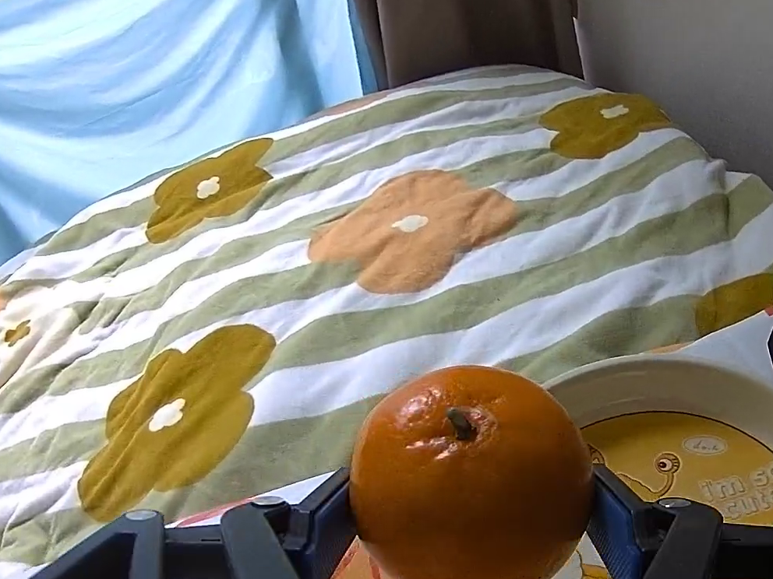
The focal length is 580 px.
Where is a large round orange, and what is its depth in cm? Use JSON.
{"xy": [471, 489], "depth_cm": 11.4}
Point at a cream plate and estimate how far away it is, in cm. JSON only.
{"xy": [687, 426], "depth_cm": 29.3}
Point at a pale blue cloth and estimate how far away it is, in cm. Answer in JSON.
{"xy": [207, 29], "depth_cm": 113.9}
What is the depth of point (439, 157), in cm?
91.5
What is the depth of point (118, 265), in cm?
88.6
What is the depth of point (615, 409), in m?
0.303
